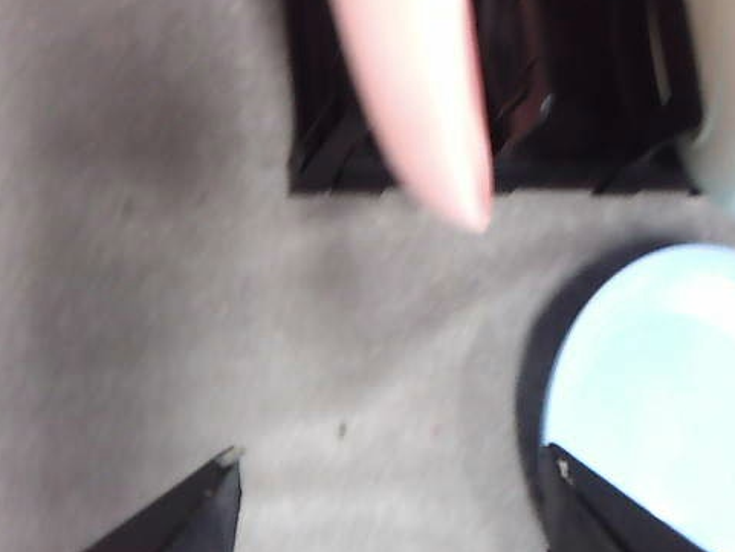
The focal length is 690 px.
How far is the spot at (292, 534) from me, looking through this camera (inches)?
10.8 inches.
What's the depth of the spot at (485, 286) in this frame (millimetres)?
325 millimetres.
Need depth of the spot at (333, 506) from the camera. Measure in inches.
11.0 inches.
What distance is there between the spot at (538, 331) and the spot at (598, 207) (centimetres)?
7.8 centimetres.
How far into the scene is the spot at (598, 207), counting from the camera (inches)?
14.1 inches.
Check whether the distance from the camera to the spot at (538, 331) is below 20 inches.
Yes.
